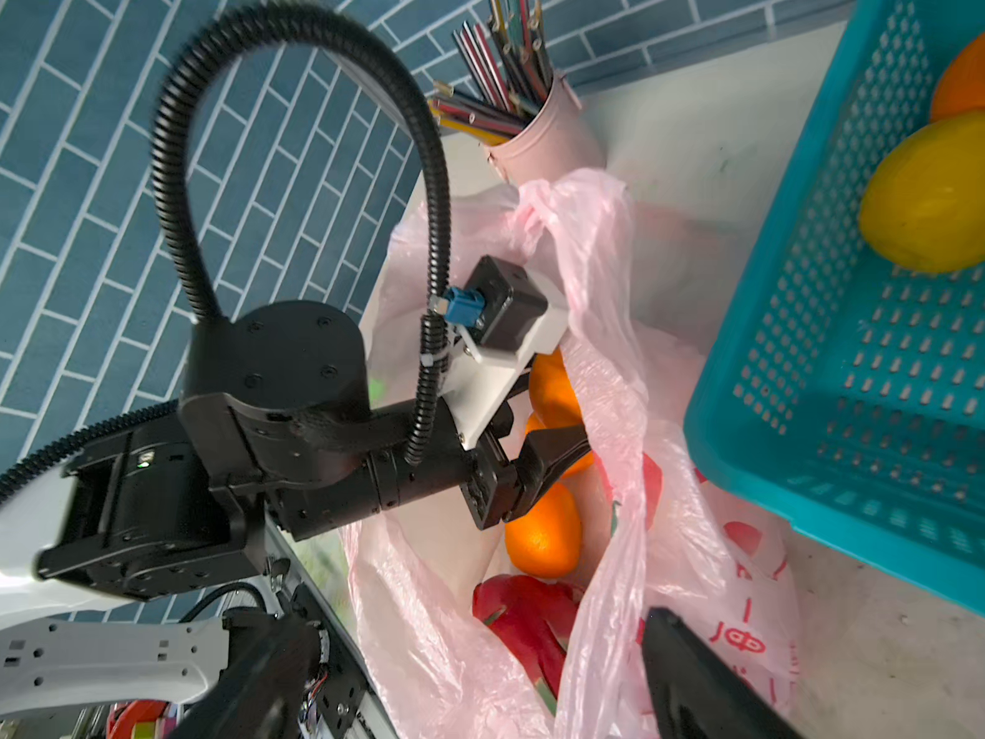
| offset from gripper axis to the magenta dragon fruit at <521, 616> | 4.0 cm right, 18.0 cm down |
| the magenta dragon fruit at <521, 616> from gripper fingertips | 23.1 cm |
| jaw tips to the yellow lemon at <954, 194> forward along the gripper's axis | 17.8 cm |
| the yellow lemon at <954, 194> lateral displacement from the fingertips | 25.8 cm right |
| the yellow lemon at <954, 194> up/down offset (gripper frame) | 7.6 cm up |
